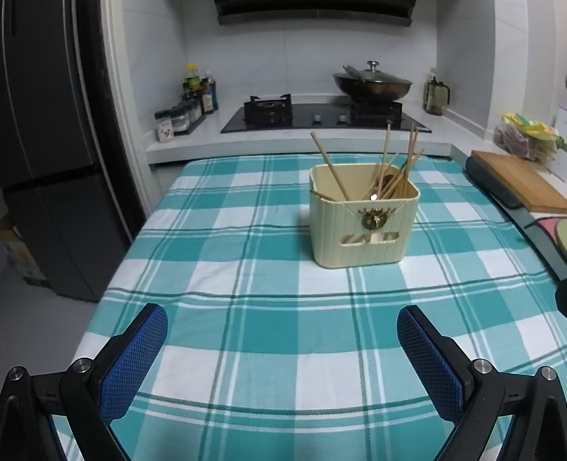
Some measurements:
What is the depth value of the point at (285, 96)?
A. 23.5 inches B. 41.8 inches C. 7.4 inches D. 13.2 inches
B.
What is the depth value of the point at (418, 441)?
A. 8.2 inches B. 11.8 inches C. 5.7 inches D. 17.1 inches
A.
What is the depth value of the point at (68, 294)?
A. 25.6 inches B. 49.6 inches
B.
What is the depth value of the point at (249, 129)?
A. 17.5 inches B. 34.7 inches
B.
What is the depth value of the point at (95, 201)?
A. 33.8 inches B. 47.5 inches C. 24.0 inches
A.
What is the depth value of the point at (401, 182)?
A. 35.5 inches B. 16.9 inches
B.
